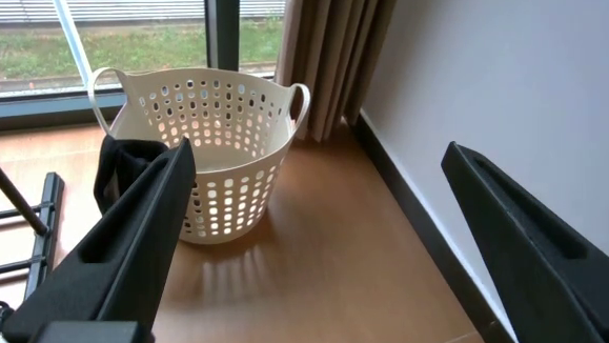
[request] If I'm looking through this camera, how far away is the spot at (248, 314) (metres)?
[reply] Approximately 0.742 m
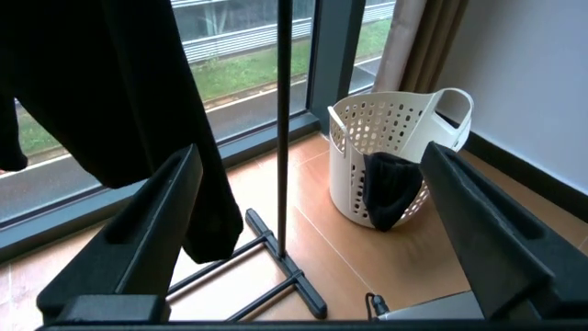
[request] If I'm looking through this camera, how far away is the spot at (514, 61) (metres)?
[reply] Approximately 1.058 m
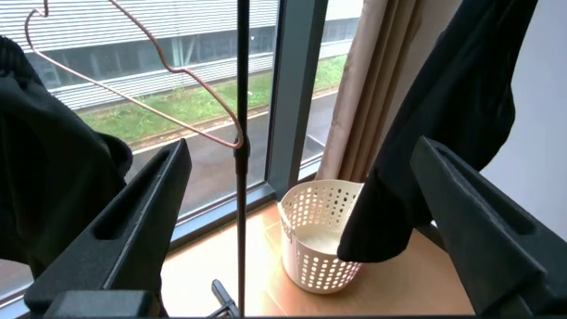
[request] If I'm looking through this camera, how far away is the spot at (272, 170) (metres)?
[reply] Approximately 1.401 m
